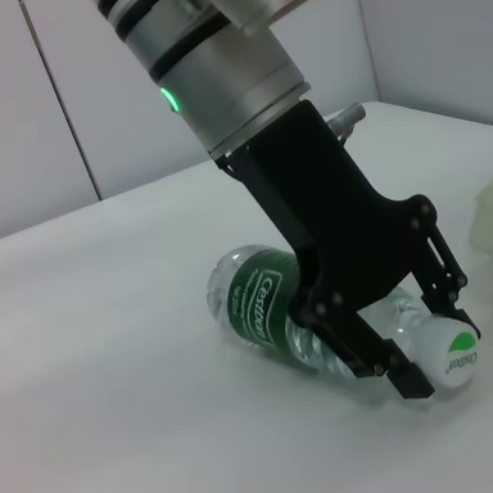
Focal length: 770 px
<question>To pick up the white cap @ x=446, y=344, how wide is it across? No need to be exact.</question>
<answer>0.03 metres.</answer>
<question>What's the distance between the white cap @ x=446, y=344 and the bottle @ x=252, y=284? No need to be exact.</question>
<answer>0.12 metres.</answer>
